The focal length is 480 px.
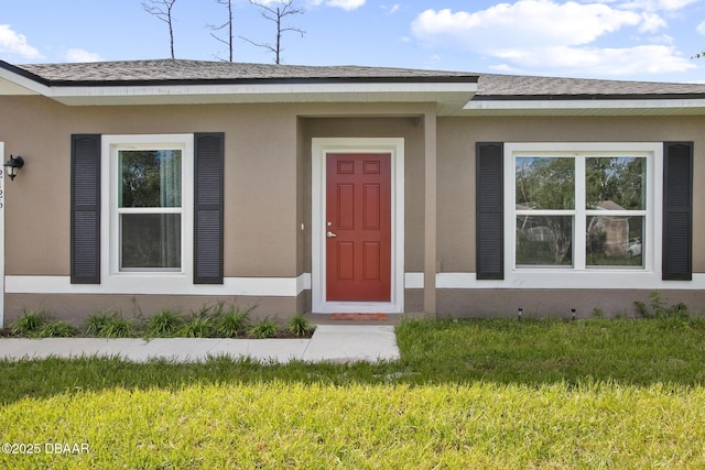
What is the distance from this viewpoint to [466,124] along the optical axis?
625 cm

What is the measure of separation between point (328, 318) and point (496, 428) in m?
3.43

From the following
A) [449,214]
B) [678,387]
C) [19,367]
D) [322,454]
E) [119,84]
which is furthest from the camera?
[449,214]

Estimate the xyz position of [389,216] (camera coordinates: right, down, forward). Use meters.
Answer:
(0.50, -0.25, 6.53)

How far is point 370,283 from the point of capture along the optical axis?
21.6ft

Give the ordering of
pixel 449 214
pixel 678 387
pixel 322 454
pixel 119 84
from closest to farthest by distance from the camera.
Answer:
pixel 322 454 → pixel 678 387 → pixel 119 84 → pixel 449 214

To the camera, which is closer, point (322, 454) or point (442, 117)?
point (322, 454)

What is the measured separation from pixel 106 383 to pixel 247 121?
328 centimetres

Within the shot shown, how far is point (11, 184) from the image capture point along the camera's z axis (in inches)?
229

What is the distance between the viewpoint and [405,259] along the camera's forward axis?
6383 mm

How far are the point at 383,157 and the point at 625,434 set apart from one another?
14.7 feet

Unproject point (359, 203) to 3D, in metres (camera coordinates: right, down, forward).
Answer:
(0.10, -0.43, 6.56)

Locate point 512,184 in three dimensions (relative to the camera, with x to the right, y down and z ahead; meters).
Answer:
(2.07, -0.66, 6.25)

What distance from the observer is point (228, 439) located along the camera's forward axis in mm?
2721

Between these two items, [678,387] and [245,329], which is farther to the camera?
[245,329]

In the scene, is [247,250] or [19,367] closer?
[19,367]

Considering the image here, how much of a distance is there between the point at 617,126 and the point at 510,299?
8.54 ft

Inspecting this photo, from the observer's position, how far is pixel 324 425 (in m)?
2.87

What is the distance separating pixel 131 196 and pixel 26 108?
159cm

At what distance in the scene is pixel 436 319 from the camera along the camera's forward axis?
5828 millimetres

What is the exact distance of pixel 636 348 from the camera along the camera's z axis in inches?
178

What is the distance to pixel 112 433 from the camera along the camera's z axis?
9.06 feet

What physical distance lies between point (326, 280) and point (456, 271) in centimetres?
174
